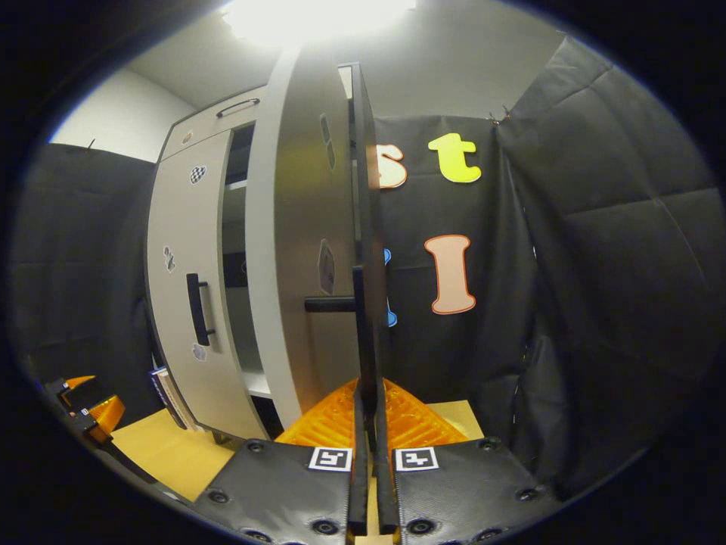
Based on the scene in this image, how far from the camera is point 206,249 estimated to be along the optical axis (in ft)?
1.01

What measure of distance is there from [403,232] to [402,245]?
4.9cm

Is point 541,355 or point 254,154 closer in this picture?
point 254,154

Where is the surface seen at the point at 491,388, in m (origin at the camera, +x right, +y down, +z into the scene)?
(0.490, 0.503, 0.741)

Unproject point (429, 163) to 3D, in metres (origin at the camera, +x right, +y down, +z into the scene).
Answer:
(0.242, -0.458, 0.789)

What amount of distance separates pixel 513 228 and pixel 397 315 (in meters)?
0.54

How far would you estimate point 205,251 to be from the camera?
309 millimetres

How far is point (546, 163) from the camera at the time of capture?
1.586ft

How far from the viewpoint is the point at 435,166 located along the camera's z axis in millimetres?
786

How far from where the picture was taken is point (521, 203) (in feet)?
2.33

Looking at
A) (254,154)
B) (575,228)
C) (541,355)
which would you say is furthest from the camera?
(541,355)

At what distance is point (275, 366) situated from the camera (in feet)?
0.29

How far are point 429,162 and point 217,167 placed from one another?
0.73 meters

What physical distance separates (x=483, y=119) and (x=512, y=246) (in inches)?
25.64

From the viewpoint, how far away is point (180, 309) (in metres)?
0.32

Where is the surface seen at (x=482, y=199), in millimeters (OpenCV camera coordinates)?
(424, -298, 757)

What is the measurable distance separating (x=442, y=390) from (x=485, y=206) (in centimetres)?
78.3

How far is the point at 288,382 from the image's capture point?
8.8 cm

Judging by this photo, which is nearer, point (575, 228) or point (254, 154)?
point (254, 154)

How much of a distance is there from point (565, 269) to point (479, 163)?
53.9 centimetres

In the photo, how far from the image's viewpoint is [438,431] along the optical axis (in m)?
0.07

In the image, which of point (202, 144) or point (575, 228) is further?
point (575, 228)

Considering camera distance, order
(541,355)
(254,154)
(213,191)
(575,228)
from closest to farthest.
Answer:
(254,154)
(213,191)
(575,228)
(541,355)
